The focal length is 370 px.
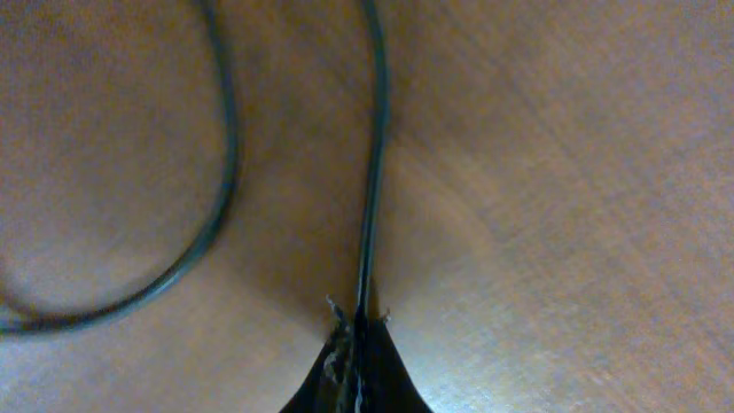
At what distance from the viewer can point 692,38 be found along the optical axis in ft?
0.306

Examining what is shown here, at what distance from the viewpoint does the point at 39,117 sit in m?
0.088

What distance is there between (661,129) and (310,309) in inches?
4.06

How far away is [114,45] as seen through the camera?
8.6 cm

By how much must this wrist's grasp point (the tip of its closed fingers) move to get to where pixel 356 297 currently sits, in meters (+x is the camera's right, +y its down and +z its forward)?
(-0.002, -0.010, 0.002)

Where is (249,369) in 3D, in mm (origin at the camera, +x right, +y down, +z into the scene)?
(-32, 44, 100)

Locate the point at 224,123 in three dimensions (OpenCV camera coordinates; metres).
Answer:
(-0.035, -0.020, 0.090)

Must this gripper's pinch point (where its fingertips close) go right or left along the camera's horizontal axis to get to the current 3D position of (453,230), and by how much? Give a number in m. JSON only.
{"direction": "right", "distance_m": 0.023}

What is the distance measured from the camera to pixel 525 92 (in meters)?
0.093

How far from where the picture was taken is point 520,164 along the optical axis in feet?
0.314

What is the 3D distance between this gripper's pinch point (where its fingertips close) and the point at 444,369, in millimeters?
26

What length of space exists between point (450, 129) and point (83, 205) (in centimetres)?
9.3

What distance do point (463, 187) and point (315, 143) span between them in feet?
0.128

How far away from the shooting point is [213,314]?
0.097 m

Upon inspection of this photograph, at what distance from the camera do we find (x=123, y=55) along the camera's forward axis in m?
0.087

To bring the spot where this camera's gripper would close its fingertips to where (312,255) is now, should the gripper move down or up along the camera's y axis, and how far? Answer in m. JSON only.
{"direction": "up", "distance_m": 0.021}

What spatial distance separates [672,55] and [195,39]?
11.8 centimetres

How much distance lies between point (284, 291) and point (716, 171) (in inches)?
4.69

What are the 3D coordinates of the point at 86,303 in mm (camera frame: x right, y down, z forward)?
(-72, 25, 95)

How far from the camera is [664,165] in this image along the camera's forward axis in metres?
0.098

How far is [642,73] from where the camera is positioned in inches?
3.70

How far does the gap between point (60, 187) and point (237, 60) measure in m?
0.054
